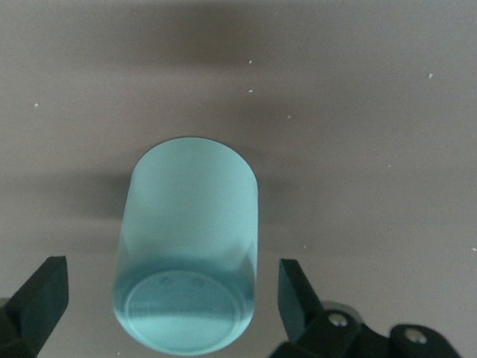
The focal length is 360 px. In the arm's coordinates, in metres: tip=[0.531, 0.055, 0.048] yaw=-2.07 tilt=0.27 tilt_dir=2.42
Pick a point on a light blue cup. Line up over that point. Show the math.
Light blue cup: pixel (184, 283)
Going straight down, the gripper lands at: (176, 267)
Offset right in the picture ≈ 0.006 m
Offset up in the picture ≈ 0.019 m (as if seen from straight overhead; perspective puts the point's pixel below the landing spot)
Picture right, in the arm's axes = (cos(yaw), sin(yaw)) = (cos(-2.07), sin(-2.07)) = (-0.479, -0.878)
Picture up, in the arm's axes = (-sin(yaw), cos(yaw)) = (0.878, -0.479)
Move = offset right · picture right + offset up · picture up = 0.006 · (-0.479, -0.878) + 0.019 · (0.878, -0.479) = (0.014, -0.014) m
New position = tip + move = (0.531, 0.055) + (0.014, -0.014) = (0.545, 0.041) m
Distance to move = √(0.014² + (-0.014)²) = 0.01980 m
Lined up already (within 0.02 m)? 0.01980 < 0.02, so yes
